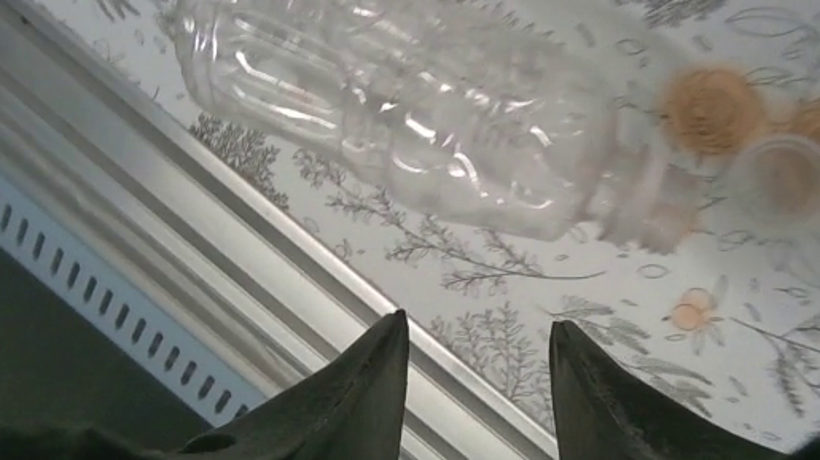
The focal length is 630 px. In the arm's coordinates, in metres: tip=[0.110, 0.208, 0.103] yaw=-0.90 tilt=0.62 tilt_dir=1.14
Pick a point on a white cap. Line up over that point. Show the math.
White cap: pixel (785, 175)
Spot straight below the gripper: (558, 226)
Error right in the image ~ 0.074 m
Error up in the image ~ 0.024 m
Image right, in the arm's axes = (cos(yaw), sin(yaw)) = (cos(-0.90), sin(-0.90)) = (0.622, -0.783)
Image up, in the arm's axes = (-sin(yaw), cos(yaw)) = (0.783, 0.622)
Move = error right * image right + error up * image up = 0.074 * (0.622, -0.783) + 0.024 * (0.783, 0.622) = (0.065, -0.043) m
Target = tip + move = (0.110, 0.208) + (0.065, -0.043) = (0.175, 0.165) m
Distance to move = sqrt(0.065**2 + (-0.043)**2) = 0.078 m
Already lined up (within 0.02 m)? 0.078 >= 0.02, so no
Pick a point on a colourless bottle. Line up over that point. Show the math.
Colourless bottle: pixel (403, 93)
Spot straight below the gripper: (558, 226)
Error right in the image ~ -0.060 m
Error up in the image ~ 0.046 m
Image right, in the arm's axes = (cos(yaw), sin(yaw)) = (cos(-0.90), sin(-0.90)) = (0.622, -0.783)
Image up, in the arm's axes = (-sin(yaw), cos(yaw)) = (0.783, 0.622)
Move = error right * image right + error up * image up = -0.060 * (0.622, -0.783) + 0.046 * (0.783, 0.622) = (-0.001, 0.076) m
Target = tip + move = (0.110, 0.208) + (-0.001, 0.076) = (0.109, 0.284) m
Distance to move = sqrt((-0.001)**2 + 0.076**2) = 0.076 m
Already lined up (within 0.02 m)? 0.076 >= 0.02, so no
